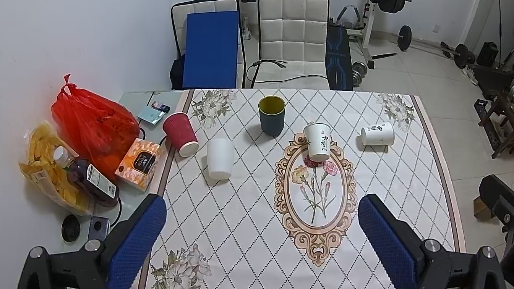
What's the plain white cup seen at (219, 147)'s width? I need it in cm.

6.7 cm

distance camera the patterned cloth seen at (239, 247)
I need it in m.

0.487 m

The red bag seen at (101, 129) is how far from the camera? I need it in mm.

552 mm

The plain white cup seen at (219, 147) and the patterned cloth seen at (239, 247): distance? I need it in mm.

251 mm

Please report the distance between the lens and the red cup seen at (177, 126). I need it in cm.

62.4 cm

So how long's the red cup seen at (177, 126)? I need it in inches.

5.1 in

